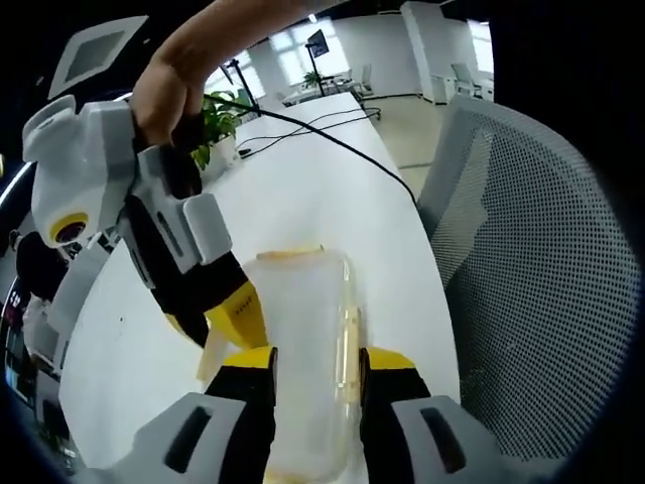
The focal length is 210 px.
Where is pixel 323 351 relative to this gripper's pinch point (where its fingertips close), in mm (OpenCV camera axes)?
(6, 46, 62)

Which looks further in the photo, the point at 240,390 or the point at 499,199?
the point at 499,199

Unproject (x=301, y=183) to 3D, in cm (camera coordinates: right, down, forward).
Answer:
(-3.6, -13.4, 42.0)

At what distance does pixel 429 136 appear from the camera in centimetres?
220.8

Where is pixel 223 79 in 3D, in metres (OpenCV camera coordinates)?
(-2.478, -4.381, 3.770)

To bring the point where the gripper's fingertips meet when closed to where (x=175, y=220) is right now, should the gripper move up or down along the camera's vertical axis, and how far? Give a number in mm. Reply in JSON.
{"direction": "up", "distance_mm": 63}

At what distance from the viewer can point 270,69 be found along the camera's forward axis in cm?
372.2

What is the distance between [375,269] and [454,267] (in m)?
0.105

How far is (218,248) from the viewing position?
85mm

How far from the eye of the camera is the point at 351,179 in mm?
377

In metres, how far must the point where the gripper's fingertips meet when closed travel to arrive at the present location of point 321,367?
0.078

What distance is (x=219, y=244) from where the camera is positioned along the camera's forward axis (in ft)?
0.280

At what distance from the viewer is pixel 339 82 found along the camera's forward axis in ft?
7.339

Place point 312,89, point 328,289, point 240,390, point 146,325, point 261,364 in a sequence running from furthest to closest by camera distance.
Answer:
point 312,89, point 146,325, point 328,289, point 261,364, point 240,390

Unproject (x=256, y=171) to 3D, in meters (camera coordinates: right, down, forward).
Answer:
(-0.174, -0.213, 0.546)

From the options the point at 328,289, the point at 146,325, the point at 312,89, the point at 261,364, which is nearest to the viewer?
the point at 261,364

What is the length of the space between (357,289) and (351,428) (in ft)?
0.464

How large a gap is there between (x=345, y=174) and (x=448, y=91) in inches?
137.64

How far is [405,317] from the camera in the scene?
18.6 centimetres

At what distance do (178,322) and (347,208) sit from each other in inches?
10.64

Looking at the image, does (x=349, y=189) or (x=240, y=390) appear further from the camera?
(x=349, y=189)

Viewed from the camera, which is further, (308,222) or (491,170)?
(308,222)

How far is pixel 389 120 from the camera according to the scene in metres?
2.933

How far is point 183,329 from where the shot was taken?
134mm

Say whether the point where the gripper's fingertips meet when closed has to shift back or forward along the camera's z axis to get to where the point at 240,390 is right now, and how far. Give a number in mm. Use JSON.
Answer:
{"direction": "back", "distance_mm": 61}

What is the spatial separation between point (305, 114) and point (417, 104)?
401.2 centimetres

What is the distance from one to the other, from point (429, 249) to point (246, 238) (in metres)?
0.279
